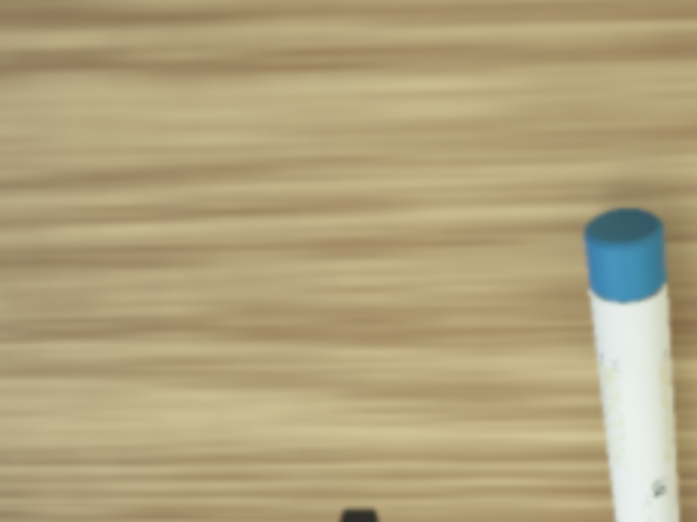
<question>Tell me the distance from the viewpoint to the marker at 638,399. Report lengths in millimeters.</question>
<answer>183</answer>
<question>Tell me the distance from the camera to point 565,475. Report lengths in millimeters.</question>
<answer>224</answer>
<question>How far from the camera would you say point 360,206 is? Report lengths in millimeters.</question>
<answer>196</answer>
<question>If you measured straight from the marker at 638,399 to point 360,206 with a ruler, what would you get? Report lengths in millimeters.</question>
<answer>77</answer>
<question>is point 245,215 nearer to camera compared to point 22,478</question>
<answer>Yes.</answer>
